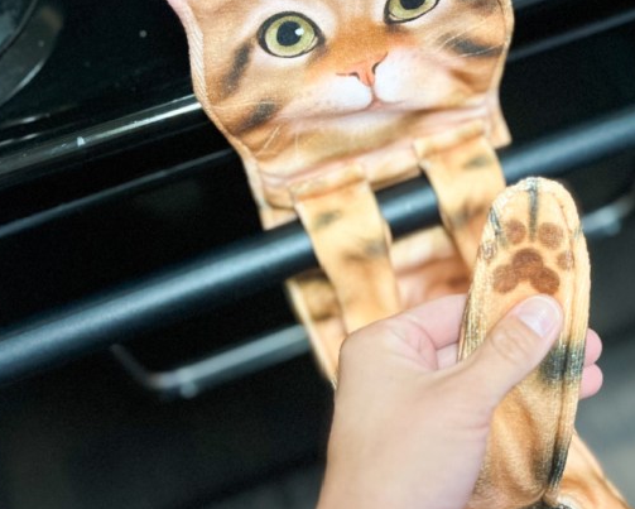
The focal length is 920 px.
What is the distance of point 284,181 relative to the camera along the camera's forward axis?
426 mm

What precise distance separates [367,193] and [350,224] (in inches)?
0.7

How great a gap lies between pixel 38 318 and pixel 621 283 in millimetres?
533

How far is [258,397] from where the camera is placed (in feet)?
2.37

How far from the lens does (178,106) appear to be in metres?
0.40

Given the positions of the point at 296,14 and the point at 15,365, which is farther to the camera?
the point at 15,365

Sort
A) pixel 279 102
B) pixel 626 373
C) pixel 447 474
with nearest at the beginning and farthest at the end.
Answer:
pixel 447 474 → pixel 279 102 → pixel 626 373

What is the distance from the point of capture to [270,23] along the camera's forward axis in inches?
14.1

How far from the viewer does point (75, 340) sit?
433mm

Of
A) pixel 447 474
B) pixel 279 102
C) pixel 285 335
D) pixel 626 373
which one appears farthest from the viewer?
pixel 626 373

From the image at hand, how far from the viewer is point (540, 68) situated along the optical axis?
18.7 inches

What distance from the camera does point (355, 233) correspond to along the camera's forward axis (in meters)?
0.42

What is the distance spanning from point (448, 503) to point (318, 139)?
0.55ft

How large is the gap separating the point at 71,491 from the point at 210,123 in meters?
0.44

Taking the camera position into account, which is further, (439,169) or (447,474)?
(439,169)

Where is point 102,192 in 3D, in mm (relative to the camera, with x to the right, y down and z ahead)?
(-99, -29, 436)

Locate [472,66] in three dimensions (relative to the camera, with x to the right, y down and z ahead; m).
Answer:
(0.07, -0.08, 0.40)

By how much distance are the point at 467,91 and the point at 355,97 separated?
2.3 inches

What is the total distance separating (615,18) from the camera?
1.49 feet

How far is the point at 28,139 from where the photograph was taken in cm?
40

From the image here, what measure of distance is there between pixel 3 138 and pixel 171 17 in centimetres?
9

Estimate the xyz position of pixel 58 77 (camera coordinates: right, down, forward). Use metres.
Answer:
(-0.12, -0.08, 0.42)

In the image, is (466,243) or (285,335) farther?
(285,335)
